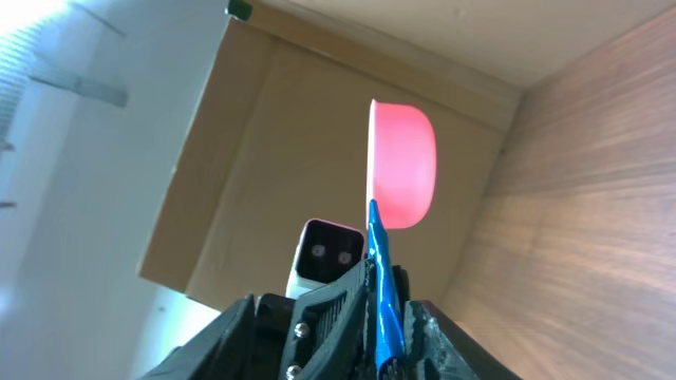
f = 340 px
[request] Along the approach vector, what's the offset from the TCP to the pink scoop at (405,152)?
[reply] Something like 3.1 inches.
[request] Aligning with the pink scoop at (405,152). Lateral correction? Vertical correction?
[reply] Go 1.3 inches to the right and 0.8 inches up.
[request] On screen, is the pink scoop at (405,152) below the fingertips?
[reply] No.
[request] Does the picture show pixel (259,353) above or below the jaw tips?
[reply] In the picture, pixel (259,353) is below the jaw tips.
